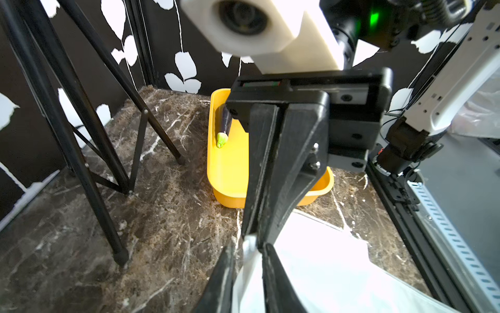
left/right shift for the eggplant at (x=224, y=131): Left: 6 centimetres.
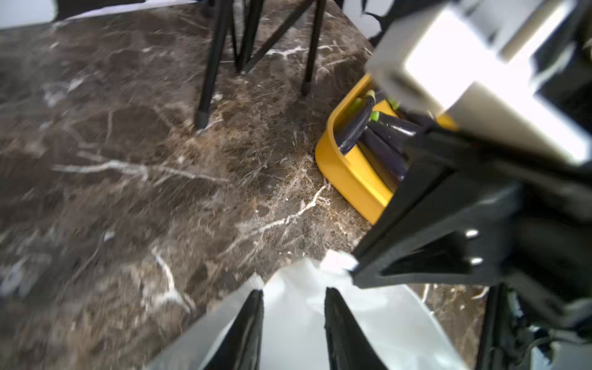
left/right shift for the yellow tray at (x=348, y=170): Right: 7 centimetres.
